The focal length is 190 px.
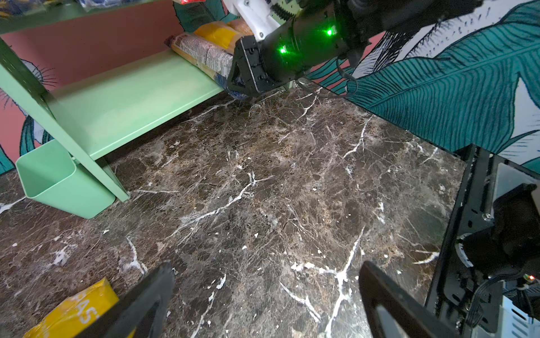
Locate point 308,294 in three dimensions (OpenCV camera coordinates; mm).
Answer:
(67, 188, 290)

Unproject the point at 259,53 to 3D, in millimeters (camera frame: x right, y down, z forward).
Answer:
(-7, -133, 247)

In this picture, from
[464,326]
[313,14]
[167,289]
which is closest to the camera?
[167,289]

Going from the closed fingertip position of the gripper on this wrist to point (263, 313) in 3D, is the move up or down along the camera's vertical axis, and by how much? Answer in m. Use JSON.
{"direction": "down", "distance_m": 0.152}

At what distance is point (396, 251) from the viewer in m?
0.332

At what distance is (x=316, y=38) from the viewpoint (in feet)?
0.623

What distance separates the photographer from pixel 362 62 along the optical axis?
56.5cm

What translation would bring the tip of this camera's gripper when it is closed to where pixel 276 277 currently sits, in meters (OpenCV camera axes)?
(0.020, 0.119, 0.207)

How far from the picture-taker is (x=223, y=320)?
26.8 centimetres

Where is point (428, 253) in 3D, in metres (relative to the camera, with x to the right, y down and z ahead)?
(0.288, 0.148, 0.332)

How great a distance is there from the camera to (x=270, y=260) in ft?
1.034

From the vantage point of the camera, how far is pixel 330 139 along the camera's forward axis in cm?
48.3

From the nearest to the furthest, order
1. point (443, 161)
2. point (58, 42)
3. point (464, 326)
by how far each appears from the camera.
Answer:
point (464, 326) < point (58, 42) < point (443, 161)

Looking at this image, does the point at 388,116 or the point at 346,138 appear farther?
the point at 388,116

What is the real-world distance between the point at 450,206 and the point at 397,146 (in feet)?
0.517

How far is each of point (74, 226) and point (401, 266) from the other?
566 millimetres

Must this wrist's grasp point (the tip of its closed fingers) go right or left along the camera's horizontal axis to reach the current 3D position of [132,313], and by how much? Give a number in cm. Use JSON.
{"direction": "left", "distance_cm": 4.5}

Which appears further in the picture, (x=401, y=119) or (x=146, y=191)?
(x=401, y=119)

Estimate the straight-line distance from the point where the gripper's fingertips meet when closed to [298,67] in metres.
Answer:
0.210

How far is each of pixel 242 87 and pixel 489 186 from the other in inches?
22.12

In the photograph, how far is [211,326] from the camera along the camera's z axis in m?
0.264

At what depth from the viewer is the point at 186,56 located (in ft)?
1.337

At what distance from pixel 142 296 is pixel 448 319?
0.418 m

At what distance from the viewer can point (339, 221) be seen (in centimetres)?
35.9

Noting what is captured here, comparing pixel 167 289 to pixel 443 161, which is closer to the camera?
pixel 167 289

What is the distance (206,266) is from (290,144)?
11.73 inches

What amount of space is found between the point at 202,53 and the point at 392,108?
21.75 inches
